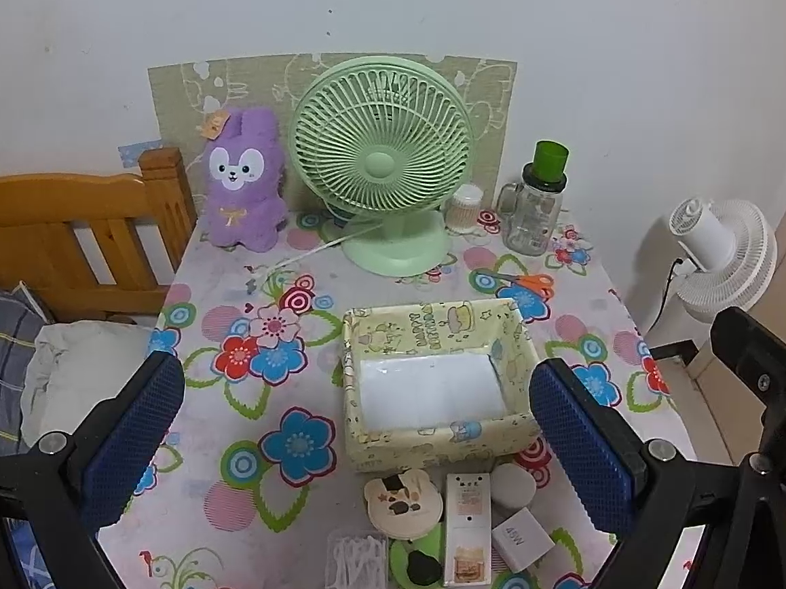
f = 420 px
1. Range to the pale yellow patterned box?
469 mm, roughly.
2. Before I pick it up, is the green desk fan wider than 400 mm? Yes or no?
No.
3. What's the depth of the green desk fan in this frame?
About 440 mm.
